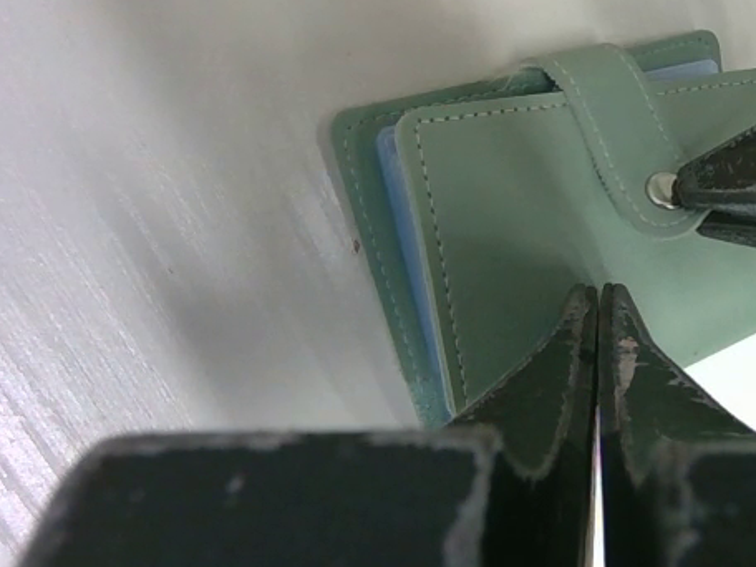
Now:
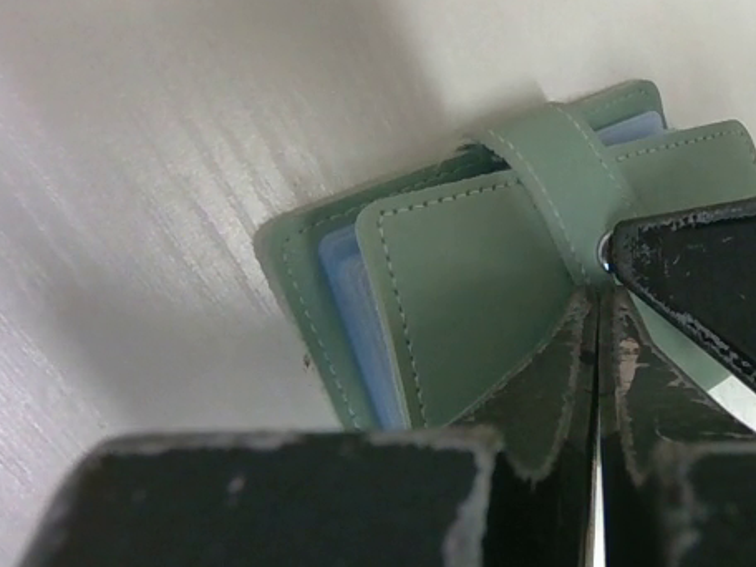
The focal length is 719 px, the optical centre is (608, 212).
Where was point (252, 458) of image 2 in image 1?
on the gripper
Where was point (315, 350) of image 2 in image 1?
[364, 238]
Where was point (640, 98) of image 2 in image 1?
[698, 47]
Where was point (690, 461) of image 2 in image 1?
on the gripper
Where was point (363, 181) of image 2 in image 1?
[421, 90]
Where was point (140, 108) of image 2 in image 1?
out of view
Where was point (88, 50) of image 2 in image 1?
out of view
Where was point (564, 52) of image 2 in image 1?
out of view
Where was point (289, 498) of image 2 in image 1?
on the gripper
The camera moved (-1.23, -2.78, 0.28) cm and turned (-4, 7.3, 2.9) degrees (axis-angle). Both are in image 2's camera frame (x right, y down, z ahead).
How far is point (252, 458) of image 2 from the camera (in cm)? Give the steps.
Match in image 1: it moves with the camera, so can't triangulate
Estimated depth ~ 3.2 cm
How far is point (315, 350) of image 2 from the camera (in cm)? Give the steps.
Match in image 1: (364, 238)
Lens distortion: small
Corrected for the turn = (364, 238) rotated by (4, -7.3, -2.9) degrees = (257, 203)
Disparity in y = 203 - 350 = -147 px
Pixels from centre = 203 - 212 = -9 px
Depth = (focal length * move down - pixels from centre * move ahead) / disparity = (719 * (-2.78) - (-9) * 0.28) / (-147) = (-1998.82 - (-2.52)) / (-147) = -1996.3 / (-147) = 13.6 cm
